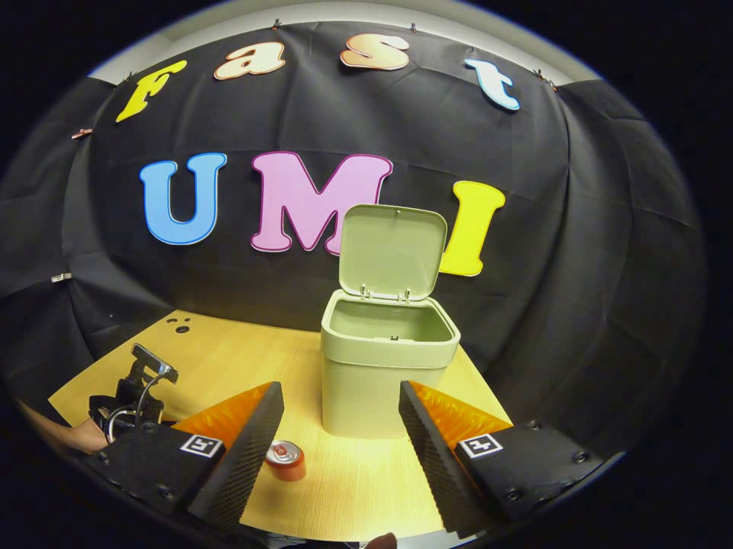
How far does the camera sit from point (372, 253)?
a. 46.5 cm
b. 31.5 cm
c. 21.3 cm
a
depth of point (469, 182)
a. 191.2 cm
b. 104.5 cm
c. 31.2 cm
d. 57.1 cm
d
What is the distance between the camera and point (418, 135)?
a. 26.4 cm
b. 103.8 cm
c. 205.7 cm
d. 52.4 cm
d
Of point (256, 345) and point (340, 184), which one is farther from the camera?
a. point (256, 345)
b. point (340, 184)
a
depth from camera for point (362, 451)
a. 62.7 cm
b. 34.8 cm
b
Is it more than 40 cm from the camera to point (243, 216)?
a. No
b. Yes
b
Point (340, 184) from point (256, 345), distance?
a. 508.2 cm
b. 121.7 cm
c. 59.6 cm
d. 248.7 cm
c
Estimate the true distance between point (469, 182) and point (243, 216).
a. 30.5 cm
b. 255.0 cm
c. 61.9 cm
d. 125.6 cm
c
